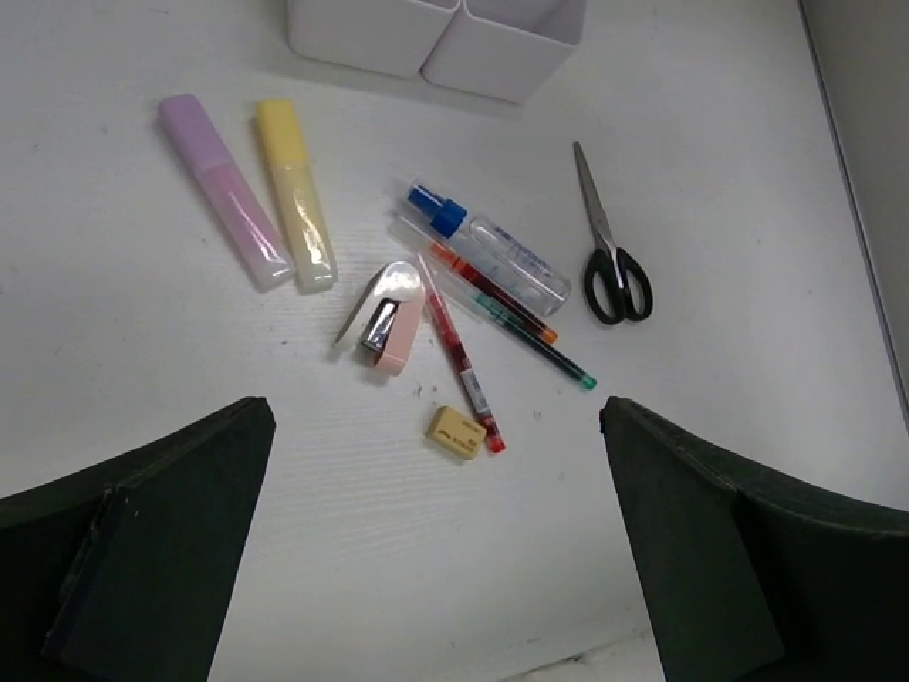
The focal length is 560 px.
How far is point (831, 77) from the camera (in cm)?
70.7
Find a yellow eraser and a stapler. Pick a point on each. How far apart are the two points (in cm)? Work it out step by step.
Yellow eraser: at (456, 432), depth: about 34.8 cm
Stapler: at (384, 323), depth: about 33.1 cm
Offset across the image: about 8.0 cm
Depth offset = 34.8 - 33.1 = 1.7 cm
Total distance = sqrt(offset across the image^2 + depth offset^2) = sqrt(8.0^2 + 1.7^2) = 8.2 cm
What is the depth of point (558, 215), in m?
0.437
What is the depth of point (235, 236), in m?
0.320
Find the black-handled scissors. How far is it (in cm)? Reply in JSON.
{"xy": [611, 263], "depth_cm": 43.9}
